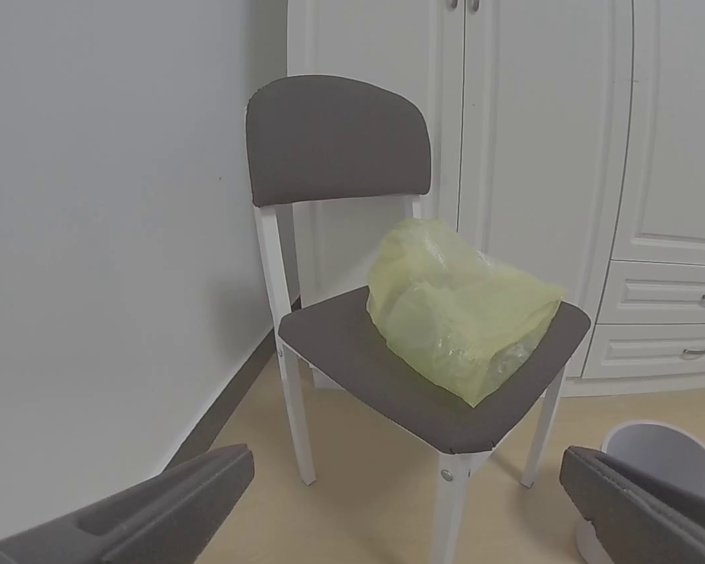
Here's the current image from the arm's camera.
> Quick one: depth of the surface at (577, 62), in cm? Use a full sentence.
By my estimate, the surface at (577, 62) is 57.2 centimetres from the camera.
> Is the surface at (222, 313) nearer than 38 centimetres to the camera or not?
no
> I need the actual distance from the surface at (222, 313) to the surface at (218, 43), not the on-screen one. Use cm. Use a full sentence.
The vector from the surface at (222, 313) to the surface at (218, 43) has a length of 72.0 centimetres.
